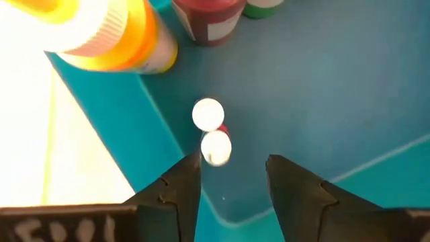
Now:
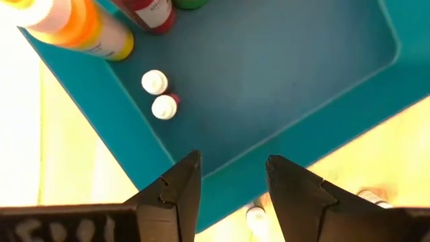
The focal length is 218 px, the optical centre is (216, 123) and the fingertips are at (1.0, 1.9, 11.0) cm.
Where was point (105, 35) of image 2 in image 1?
[157, 53]
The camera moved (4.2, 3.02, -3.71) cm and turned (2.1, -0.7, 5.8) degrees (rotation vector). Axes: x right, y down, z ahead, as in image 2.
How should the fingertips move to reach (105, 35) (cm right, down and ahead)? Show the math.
In image 1: (157, 53)
Lens distortion: small
With the camera's turn undone = (157, 53) rotated by (-2.1, 0.7, -5.8) degrees = (154, 68)
Shift in x = 154 - 105 = 49 px
Pixels from centre = 154 - 216 = -62 px
Depth = (focal length * move right - pixels from centre * move ahead) / shift = (218 * 4.2 - (-62) * (-3.71)) / 49 = (915.6 - 230.02) / 49 = 685.58 / 49 = 14.0 cm
Right of the camera = (x - centre x) * depth / focal length = (105 - 216) * 14.0 / 218 = -7.1 cm
Down from the camera = (y - centre y) * depth / focal length = (35 - 123) * 14.0 / 218 = -5.7 cm
Offset = (right, down, depth) - fingertips = (-7.1, -5.7, 14.0) - (1.0, 1.9, 11.0) = (-8.1, -7.6, 3.0) cm
Is that point where the fingertips would close? no
